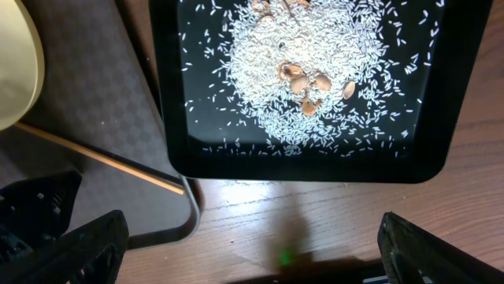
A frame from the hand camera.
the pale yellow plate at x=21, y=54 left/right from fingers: 24cm left.
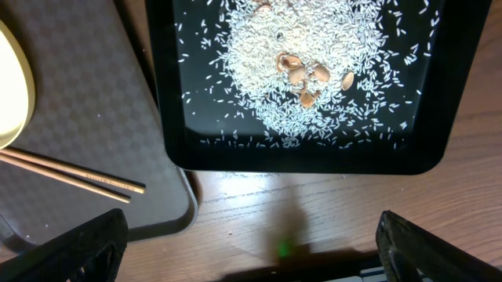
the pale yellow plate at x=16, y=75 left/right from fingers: 25cm left.
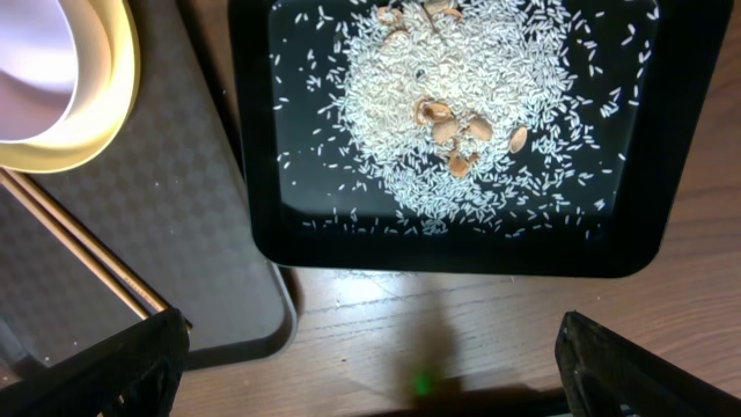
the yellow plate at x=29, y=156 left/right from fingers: 26cm left.
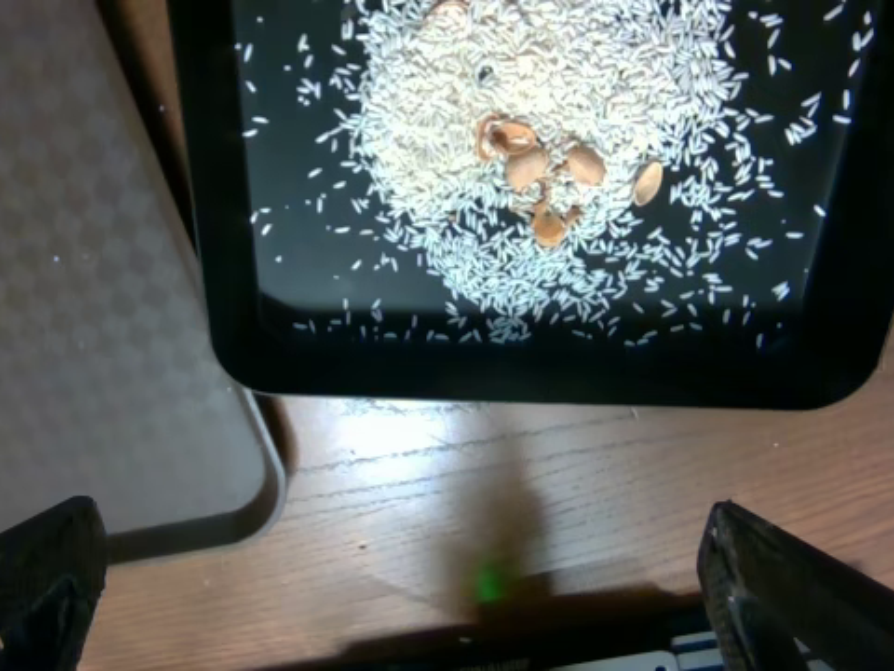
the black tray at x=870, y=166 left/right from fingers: 19cm right.
